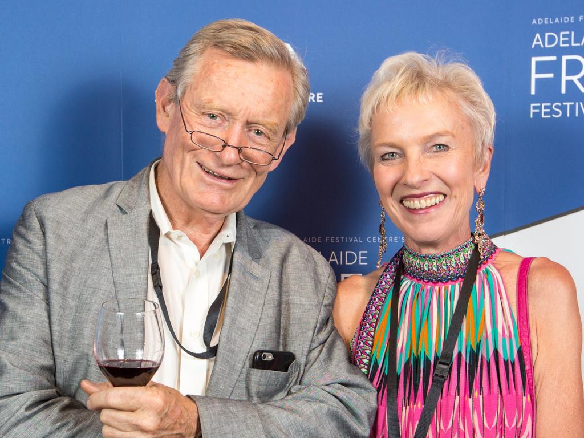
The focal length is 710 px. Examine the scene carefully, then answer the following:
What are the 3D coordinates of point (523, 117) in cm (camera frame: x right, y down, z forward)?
(101, -44, 308)

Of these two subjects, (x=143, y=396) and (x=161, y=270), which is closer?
(x=143, y=396)

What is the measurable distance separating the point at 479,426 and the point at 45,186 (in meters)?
2.05

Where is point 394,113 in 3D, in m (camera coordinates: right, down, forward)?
(0.36, -0.37, 2.49)

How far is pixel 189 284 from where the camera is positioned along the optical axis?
95.0 inches

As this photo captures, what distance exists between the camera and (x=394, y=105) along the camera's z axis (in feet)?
8.17

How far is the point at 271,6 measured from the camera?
3152mm

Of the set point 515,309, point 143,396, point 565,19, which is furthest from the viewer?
point 565,19

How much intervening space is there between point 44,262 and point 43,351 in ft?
0.92

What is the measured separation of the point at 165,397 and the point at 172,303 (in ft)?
1.86

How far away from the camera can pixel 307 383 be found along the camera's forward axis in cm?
237

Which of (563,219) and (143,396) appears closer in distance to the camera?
(143,396)

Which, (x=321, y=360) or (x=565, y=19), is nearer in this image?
(x=321, y=360)

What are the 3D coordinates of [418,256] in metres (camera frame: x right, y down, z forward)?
(0.45, 0.13, 2.53)

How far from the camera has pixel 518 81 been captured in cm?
307

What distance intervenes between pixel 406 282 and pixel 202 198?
0.81m

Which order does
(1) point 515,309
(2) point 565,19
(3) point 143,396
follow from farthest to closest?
(2) point 565,19
(1) point 515,309
(3) point 143,396

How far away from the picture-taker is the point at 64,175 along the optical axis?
3.12 metres

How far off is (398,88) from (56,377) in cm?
149

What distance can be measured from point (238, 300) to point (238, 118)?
61 cm

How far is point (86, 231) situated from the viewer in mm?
2307

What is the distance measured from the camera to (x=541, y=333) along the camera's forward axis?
230 cm

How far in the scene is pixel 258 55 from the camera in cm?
242
